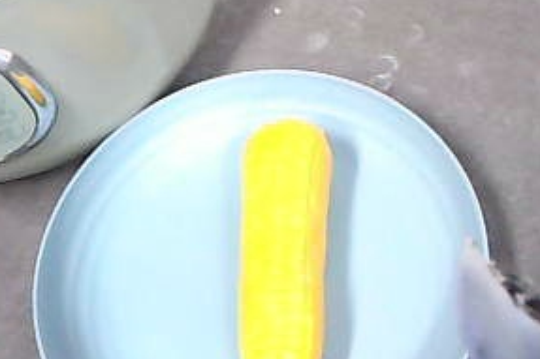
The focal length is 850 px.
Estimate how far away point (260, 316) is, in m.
0.340
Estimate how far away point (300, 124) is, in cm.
38.6
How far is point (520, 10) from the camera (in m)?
0.433
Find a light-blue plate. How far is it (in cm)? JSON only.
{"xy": [142, 241], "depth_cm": 41.5}
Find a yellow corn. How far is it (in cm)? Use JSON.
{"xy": [288, 153], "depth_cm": 37.6}
